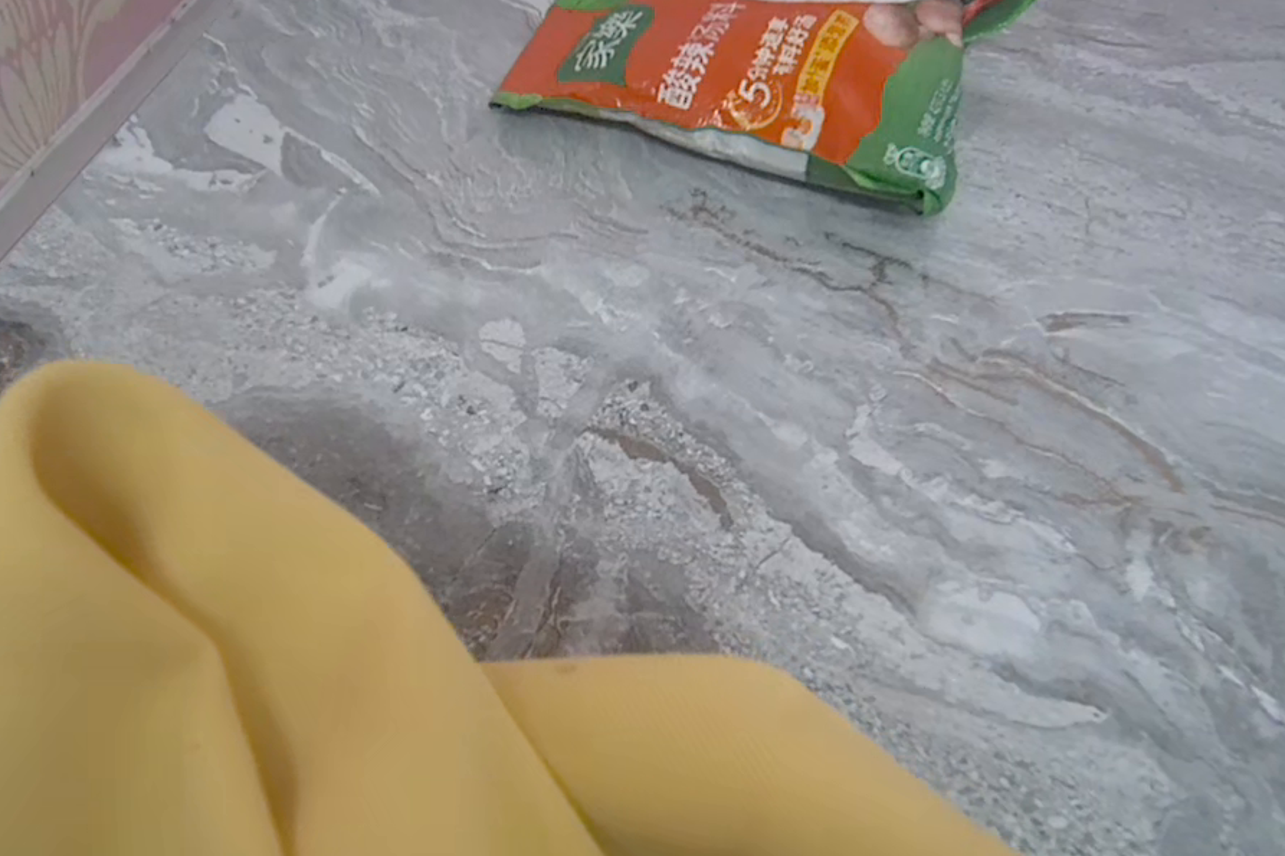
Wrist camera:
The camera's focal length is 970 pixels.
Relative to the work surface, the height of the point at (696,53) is 0.02 meters.
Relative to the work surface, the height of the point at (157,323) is 0.00 meters.
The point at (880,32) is 0.03 meters above the work surface.
